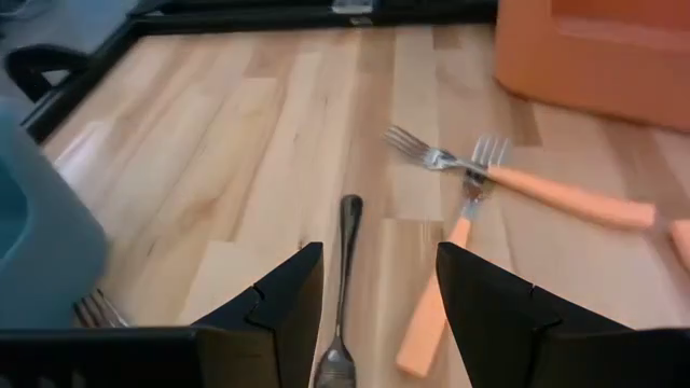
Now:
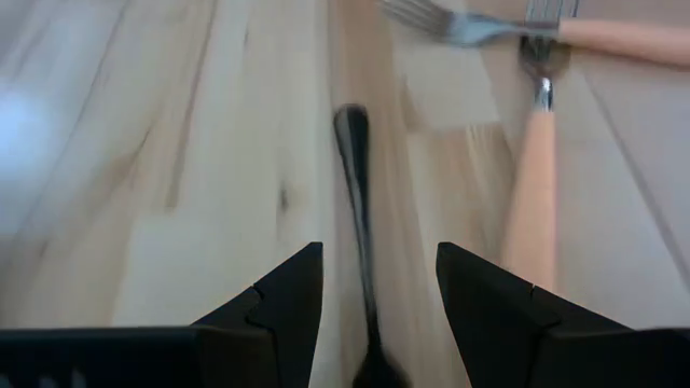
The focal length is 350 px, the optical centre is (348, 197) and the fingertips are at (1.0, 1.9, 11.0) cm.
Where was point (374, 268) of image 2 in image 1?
[347, 301]
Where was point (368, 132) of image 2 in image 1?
[361, 214]
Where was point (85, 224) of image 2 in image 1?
[177, 240]
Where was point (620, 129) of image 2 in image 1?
[511, 239]
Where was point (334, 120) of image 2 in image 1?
[341, 202]
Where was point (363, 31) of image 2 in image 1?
[371, 149]
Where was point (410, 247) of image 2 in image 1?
[371, 294]
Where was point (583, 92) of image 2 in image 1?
[496, 212]
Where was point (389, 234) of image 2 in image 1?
[360, 282]
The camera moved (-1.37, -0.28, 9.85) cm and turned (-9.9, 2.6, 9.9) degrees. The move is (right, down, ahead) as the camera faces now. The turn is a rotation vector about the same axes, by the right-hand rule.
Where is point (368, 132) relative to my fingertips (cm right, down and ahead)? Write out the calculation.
In image 1: (361, 214)
Lens distortion: small
Without the rotation = (361, 214) rotated by (9.9, -2.6, -9.9) degrees = (343, 152)
Disparity in x = 343 - 368 = -25 px
Pixels from centre = 343 - 348 = -5 px
Depth = (focal length * move right - pixels from centre * move ahead) / disparity = (350 * (-1.37) - (-5) * 9.85) / (-25) = (-479.5 - (-49.25)) / (-25) = -430.25 / (-25) = 17.2 cm
Right of the camera = (x - centre x) * depth / focal length = (368 - 348) * 17.2 / 350 = 1.0 cm
Down from the camera = (y - centre y) * depth / focal length = (132 - 197) * 17.2 / 350 = -3.2 cm
Offset = (right, down, depth) - fingertips = (1.0, -3.2, 17.2) - (1.0, 1.9, 11.0) = (0.0, -5.1, 6.2) cm
Would the fingertips close on that exact spot? no
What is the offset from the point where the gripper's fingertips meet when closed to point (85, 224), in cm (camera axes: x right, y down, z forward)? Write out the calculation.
In image 1: (177, 240)
Lens distortion: small
Without the rotation = (177, 240) rotated by (9.9, -2.6, -9.9) degrees = (164, 210)
Disparity in x = 164 - 85 = 79 px
Pixels from centre = 164 - 348 = -184 px
Depth = (focal length * move right - pixels from centre * move ahead) / disparity = (350 * (-1.37) - (-184) * 9.85) / 79 = (-479.5 - (-1812.4)) / 79 = 1332.9 / 79 = 16.9 cm
Right of the camera: about -12.9 cm
Down from the camera: about 1.3 cm
Offset = (right, down, depth) - fingertips = (-12.9, 1.3, 16.9) - (1.0, 1.9, 11.0) = (-13.9, -0.6, 5.9) cm
Would the fingertips close on that exact spot? no
